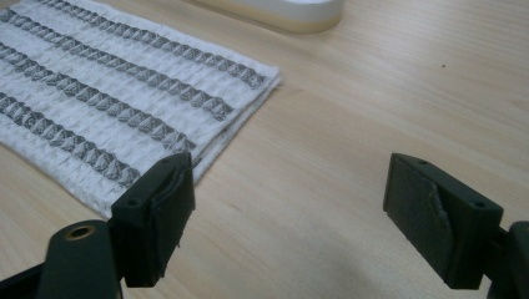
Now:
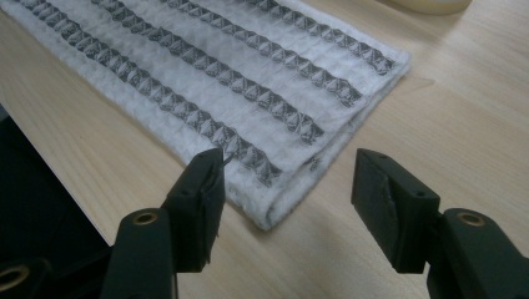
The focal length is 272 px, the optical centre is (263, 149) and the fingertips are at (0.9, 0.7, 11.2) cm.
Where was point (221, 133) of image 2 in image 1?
[102, 159]
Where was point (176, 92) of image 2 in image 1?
[66, 128]
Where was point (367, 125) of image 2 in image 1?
[240, 134]
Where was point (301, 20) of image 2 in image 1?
[187, 51]
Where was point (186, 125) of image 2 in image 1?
[72, 156]
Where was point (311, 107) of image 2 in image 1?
[186, 126]
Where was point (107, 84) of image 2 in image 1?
[2, 129]
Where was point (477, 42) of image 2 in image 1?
[344, 52]
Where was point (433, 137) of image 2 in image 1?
[299, 137]
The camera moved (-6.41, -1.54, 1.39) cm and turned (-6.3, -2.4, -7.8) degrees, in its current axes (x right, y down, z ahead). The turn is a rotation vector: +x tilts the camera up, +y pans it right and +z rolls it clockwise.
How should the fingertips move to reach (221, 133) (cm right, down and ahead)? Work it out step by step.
In image 1: (102, 159)
Lens distortion: small
With the camera's turn undone = (102, 159) rotated by (6.3, 2.4, 7.8) degrees = (118, 108)
Parallax in x = 118 - 221 = -103 px
Pixels from centre = 118 - 263 = -145 px
Depth = (focal length * move right - pixels from centre * move ahead) / parallax = (272 * (-6.41) - (-145) * 1.39) / (-103) = (-1743.52 - (-201.55)) / (-103) = -1541.97 / (-103) = 15.0 cm
Right of the camera = (x - centre x) * depth / focal length = (221 - 263) * 15.0 / 272 = -2.3 cm
Down from the camera = (y - centre y) * depth / focal length = (133 - 149) * 15.0 / 272 = -0.9 cm
From the fingertips = (right, down, depth) - fingertips = (-2.3, -0.9, 15.0) - (0.9, 0.7, 11.2) = (-3.2, -1.6, 3.8) cm
Between the fingers? no
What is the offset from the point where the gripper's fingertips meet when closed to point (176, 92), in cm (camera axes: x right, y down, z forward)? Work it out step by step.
In image 1: (66, 128)
Lens distortion: small
With the camera's turn undone = (66, 128) rotated by (6.3, 2.4, 7.8) degrees = (86, 73)
Parallax in x = 86 - 176 = -90 px
Pixels from centre = 86 - 263 = -177 px
Depth = (focal length * move right - pixels from centre * move ahead) / parallax = (272 * (-6.41) - (-177) * 1.39) / (-90) = (-1743.52 - (-246.03)) / (-90) = -1497.49 / (-90) = 16.6 cm
Right of the camera = (x - centre x) * depth / focal length = (176 - 263) * 16.6 / 272 = -5.3 cm
Down from the camera = (y - centre y) * depth / focal length = (92 - 149) * 16.6 / 272 = -3.5 cm
From the fingertips = (right, down, depth) - fingertips = (-5.3, -3.5, 16.6) - (0.9, 0.7, 11.2) = (-6.2, -4.2, 5.4) cm
Between the fingers? no
